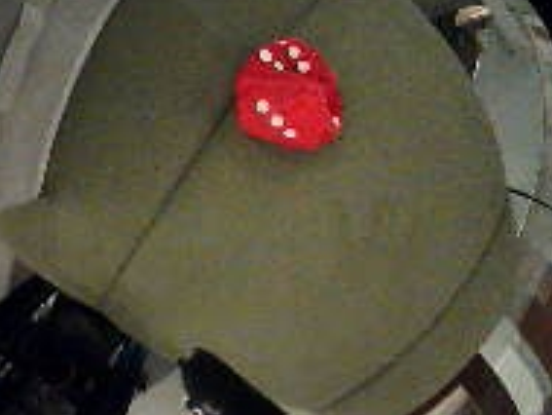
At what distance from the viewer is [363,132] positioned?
10.89 inches

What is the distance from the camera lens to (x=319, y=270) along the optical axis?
1.001ft

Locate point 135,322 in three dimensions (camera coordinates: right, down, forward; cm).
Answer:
(-20.6, 18.1, 26.4)

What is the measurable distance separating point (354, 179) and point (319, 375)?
360mm

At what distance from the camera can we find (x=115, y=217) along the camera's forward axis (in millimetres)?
224

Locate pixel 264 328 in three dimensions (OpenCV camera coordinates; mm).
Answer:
(-8, 181, 310)

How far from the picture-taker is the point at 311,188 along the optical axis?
0.28 meters

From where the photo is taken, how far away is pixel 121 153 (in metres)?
0.21

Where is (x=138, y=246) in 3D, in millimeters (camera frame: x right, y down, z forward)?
(-173, 50, 242)

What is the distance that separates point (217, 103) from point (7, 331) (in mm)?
462

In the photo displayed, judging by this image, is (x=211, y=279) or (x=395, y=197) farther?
(x=395, y=197)

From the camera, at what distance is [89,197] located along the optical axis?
8.25 inches

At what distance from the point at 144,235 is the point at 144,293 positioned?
0.09 meters

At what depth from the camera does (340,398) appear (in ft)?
1.38

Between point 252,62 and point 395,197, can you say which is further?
point 395,197

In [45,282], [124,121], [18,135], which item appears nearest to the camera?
[18,135]

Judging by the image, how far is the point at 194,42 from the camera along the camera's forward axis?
8.16 inches

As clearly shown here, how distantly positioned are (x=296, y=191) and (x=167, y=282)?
0.20m

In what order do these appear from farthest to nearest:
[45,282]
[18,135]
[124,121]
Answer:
[45,282], [124,121], [18,135]

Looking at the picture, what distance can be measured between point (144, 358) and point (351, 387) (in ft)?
1.51

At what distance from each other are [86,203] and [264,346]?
0.34 m

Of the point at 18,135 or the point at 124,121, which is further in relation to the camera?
the point at 124,121

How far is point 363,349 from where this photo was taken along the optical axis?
0.38 m
